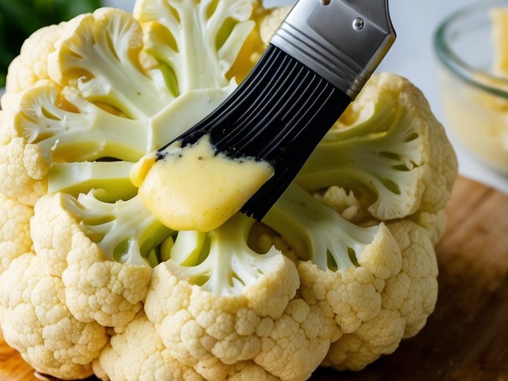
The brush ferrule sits 21.3 inches from the camera.
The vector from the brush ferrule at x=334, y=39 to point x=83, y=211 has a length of 4.4 inches.
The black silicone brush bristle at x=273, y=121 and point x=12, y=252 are 4.3 inches apart.
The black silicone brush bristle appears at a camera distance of 21.6 inches.
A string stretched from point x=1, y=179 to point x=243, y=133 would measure 3.7 inches.
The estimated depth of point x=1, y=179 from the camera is 22.1 inches.
